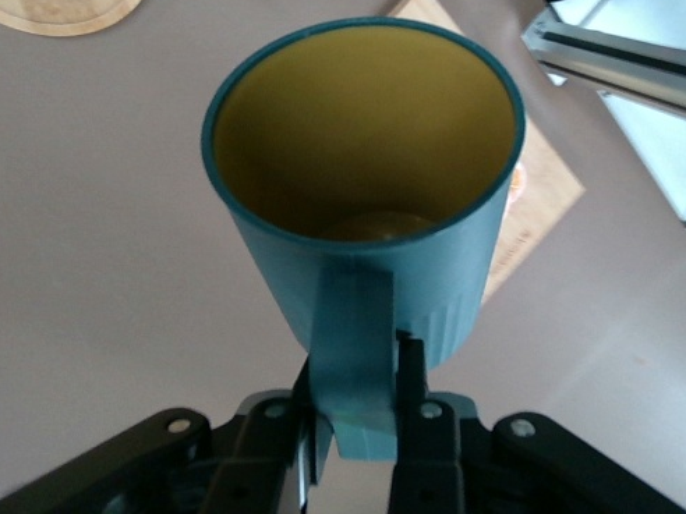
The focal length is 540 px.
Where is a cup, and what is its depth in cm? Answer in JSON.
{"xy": [363, 141], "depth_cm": 19.6}
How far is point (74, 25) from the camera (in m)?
0.374
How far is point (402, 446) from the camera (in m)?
0.105
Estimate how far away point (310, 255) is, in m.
0.115
